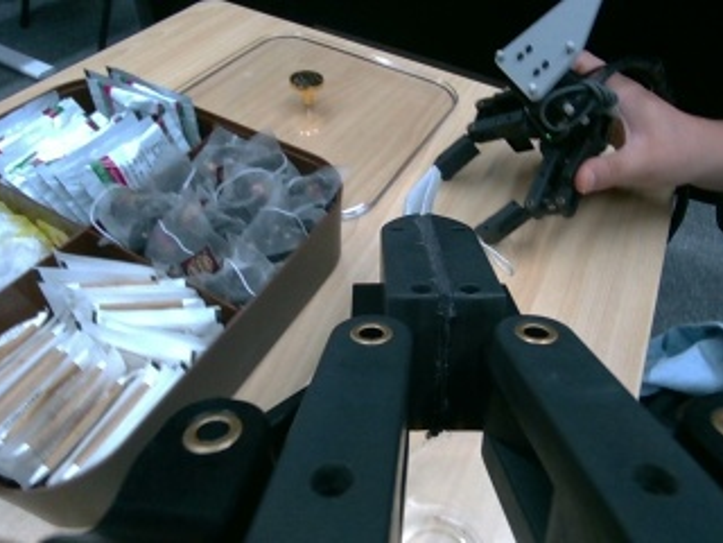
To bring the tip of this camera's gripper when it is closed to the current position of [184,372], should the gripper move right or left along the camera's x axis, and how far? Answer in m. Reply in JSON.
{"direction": "left", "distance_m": 0.100}

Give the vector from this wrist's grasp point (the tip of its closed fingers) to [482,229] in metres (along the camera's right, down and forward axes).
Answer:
(0.075, -0.033, 0.253)

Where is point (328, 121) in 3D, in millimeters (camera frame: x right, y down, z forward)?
(-31, -146, 479)

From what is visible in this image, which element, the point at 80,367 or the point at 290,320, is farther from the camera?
the point at 290,320

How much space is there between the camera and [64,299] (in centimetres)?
28.2

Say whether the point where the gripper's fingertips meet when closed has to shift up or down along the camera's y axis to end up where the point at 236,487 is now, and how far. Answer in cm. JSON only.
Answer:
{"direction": "down", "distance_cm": 2.1}

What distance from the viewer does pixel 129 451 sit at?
0.733ft

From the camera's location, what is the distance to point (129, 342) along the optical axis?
261 millimetres

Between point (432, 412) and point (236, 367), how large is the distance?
0.21 meters

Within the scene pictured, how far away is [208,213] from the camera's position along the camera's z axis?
29.9 cm

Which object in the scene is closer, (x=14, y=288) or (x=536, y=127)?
(x=14, y=288)

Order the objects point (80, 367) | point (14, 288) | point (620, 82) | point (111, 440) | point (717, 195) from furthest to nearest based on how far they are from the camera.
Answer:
point (717, 195) > point (620, 82) > point (14, 288) > point (80, 367) > point (111, 440)

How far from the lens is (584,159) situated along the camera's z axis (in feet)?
1.10

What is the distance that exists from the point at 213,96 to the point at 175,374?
340 millimetres

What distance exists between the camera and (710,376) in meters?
0.34

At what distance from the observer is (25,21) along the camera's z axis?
75.40 inches

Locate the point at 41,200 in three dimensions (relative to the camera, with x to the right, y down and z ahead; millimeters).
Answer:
(-216, -48, 343)

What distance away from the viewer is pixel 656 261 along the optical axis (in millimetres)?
378

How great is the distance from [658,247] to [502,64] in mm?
199

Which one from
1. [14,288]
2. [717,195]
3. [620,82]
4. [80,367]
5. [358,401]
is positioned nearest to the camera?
[358,401]

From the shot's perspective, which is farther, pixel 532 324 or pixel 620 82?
pixel 620 82

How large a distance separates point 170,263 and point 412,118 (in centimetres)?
29.8

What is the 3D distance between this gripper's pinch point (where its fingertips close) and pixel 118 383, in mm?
198

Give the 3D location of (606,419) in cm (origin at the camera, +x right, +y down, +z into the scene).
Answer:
(3.0, 1.8, 5.8)

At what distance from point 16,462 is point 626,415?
25.3cm

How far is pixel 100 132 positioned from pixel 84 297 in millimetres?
137

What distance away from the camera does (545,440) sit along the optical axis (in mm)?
61
